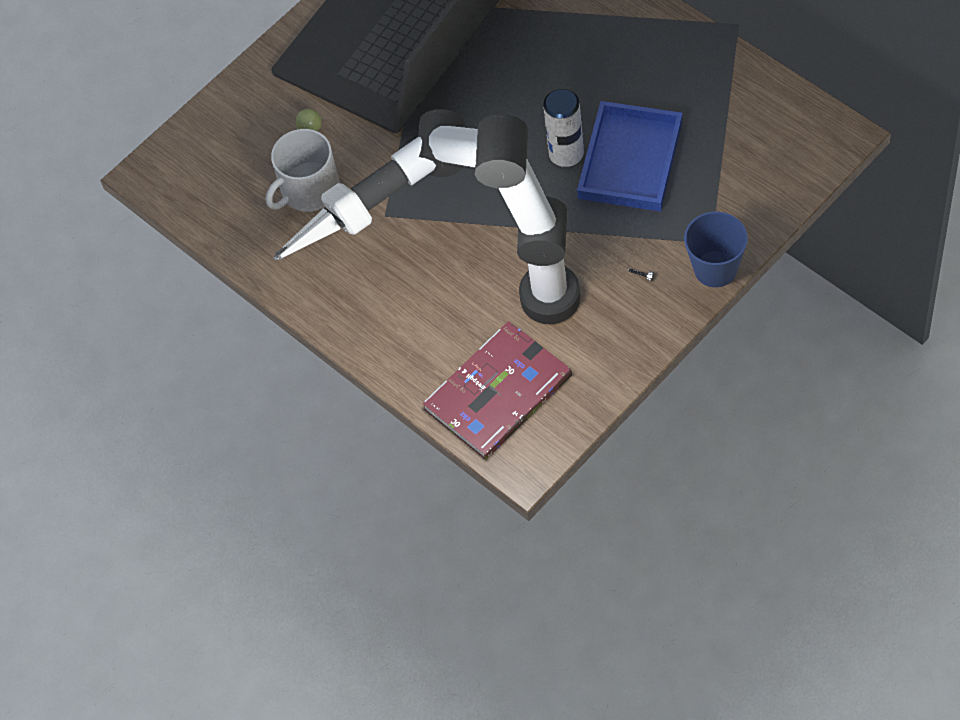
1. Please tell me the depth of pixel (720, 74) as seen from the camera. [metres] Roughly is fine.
about 3.4 m
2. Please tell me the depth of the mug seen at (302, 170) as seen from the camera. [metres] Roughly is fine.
about 3.4 m
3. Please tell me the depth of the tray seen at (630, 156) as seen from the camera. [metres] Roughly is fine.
about 3.4 m
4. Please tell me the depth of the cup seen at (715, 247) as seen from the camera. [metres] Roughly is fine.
about 3.3 m
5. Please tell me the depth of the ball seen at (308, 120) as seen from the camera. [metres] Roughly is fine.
about 3.4 m
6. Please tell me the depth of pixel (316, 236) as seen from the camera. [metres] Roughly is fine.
about 3.2 m
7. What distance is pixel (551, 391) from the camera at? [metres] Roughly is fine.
about 3.2 m
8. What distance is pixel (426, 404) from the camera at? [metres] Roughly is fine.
about 3.2 m
